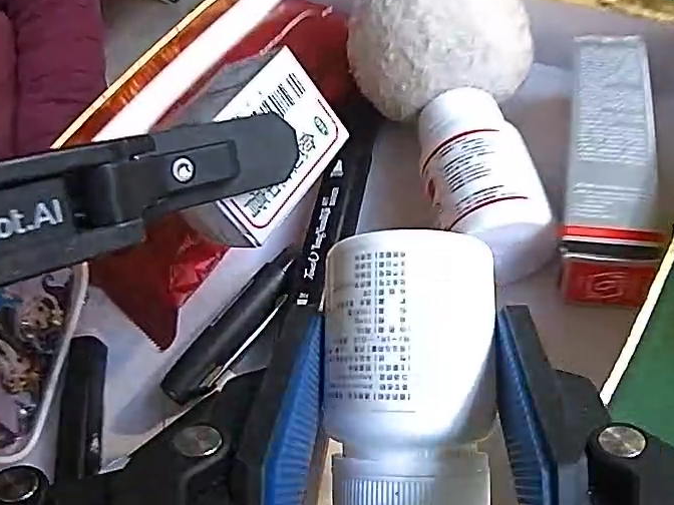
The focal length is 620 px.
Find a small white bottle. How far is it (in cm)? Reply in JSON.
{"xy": [481, 172], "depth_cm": 17.4}
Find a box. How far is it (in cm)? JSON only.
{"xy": [309, 127], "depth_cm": 16.9}
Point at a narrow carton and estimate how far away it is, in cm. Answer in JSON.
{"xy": [612, 152], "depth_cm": 17.4}
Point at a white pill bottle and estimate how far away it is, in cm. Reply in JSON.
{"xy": [408, 345], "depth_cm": 10.2}
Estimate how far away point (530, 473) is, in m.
0.080
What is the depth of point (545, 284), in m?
0.184
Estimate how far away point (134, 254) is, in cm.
20.7
